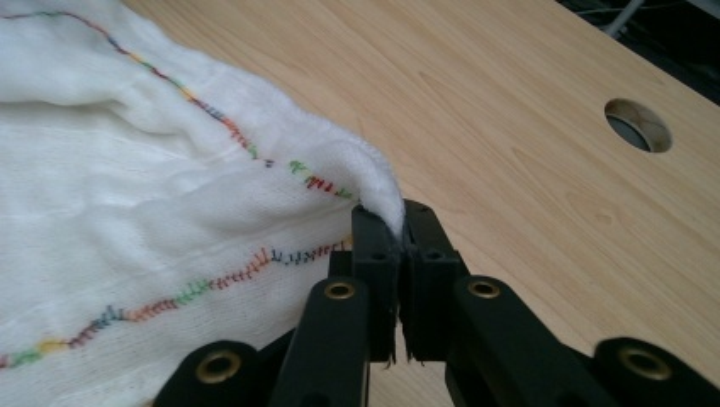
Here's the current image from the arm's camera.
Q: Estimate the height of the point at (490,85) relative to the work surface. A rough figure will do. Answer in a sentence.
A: Measured up from the work surface, the point at (490,85) is at 0 cm.
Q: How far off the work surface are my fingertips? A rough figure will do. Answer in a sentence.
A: The tool tip's height over the work surface is 5 cm.
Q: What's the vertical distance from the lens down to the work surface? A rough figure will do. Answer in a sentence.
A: The camera is 15 cm above the work surface.
